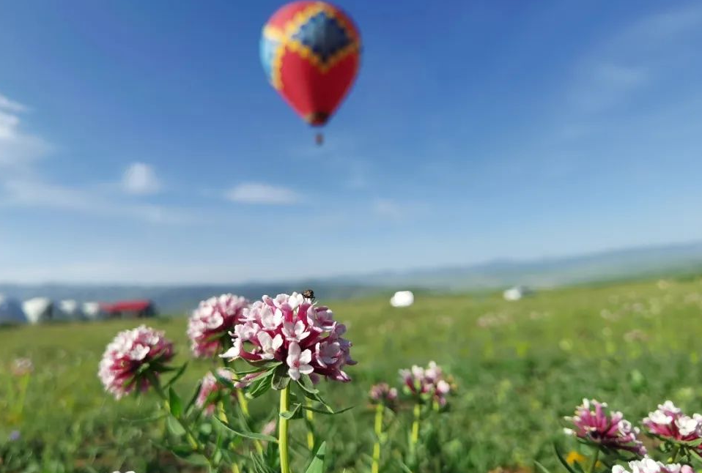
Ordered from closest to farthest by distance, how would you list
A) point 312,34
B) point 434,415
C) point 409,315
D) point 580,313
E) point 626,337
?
point 434,415
point 626,337
point 580,313
point 409,315
point 312,34

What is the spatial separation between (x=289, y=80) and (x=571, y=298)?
584 inches

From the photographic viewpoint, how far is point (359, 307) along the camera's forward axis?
22.2 metres

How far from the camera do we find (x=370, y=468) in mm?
3176

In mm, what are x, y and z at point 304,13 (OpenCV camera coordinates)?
(-2039, -9743, 19696)

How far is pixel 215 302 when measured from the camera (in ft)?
8.31

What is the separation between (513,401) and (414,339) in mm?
5263

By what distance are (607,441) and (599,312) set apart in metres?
11.2

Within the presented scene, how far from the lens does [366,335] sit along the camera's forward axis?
12001mm

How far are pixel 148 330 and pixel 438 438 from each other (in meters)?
2.13

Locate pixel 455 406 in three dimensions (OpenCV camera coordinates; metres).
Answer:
(1.23, 2.01, 5.46)

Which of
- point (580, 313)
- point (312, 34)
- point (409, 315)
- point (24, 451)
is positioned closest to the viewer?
point (24, 451)

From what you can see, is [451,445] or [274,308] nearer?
[274,308]

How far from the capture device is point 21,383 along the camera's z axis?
22.7ft

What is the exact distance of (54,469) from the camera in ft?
11.7

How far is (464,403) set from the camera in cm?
558

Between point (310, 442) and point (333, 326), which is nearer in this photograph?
point (333, 326)

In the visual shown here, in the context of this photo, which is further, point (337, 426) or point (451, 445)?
point (337, 426)

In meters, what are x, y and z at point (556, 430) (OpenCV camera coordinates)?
(1.95, 1.85, 4.42)

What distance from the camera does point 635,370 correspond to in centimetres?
585

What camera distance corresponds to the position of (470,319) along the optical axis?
43.6 ft

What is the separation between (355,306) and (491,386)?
1781cm

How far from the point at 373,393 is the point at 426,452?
478 millimetres
